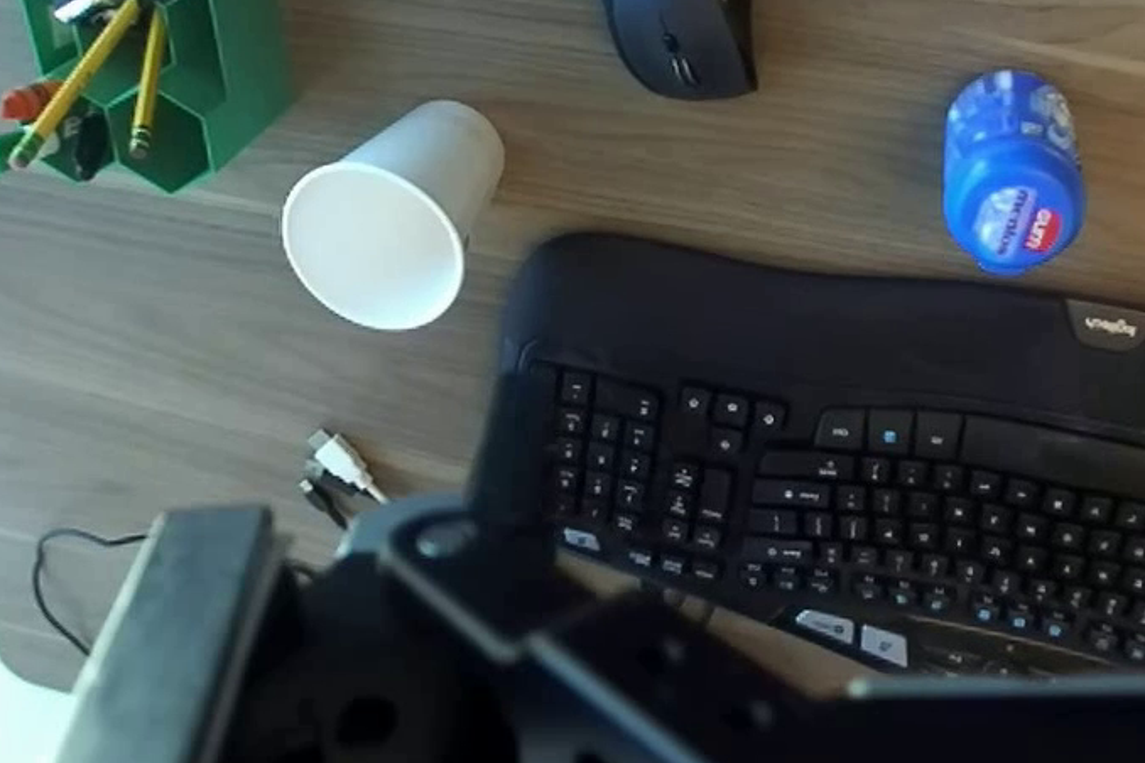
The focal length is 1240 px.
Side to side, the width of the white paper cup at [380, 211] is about 4.4 inches.
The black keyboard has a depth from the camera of 24.9 inches.
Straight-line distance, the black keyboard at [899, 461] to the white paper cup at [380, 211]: 11.4 inches.
